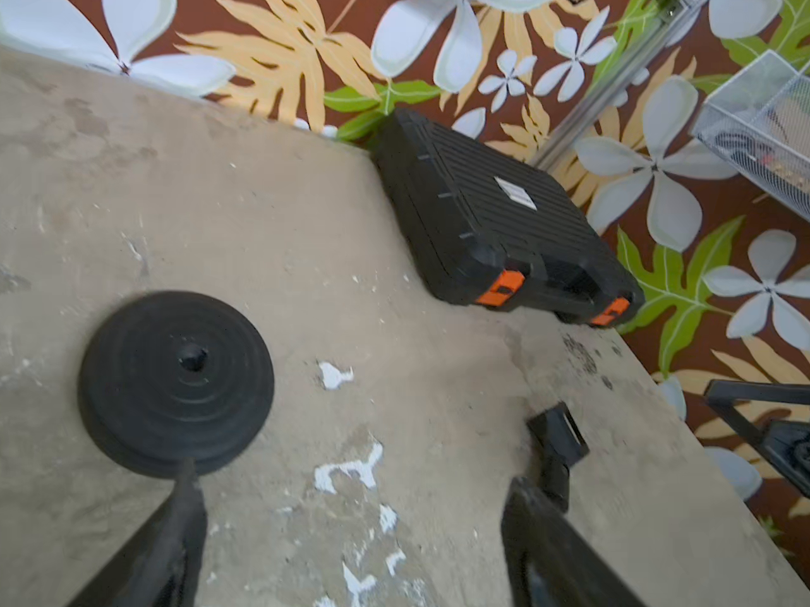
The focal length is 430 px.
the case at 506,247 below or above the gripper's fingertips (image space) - Above
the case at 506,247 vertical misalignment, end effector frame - Down by 102 millimetres
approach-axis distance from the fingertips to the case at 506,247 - 349 millimetres
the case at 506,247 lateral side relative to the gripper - Right
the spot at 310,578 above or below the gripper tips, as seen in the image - Below
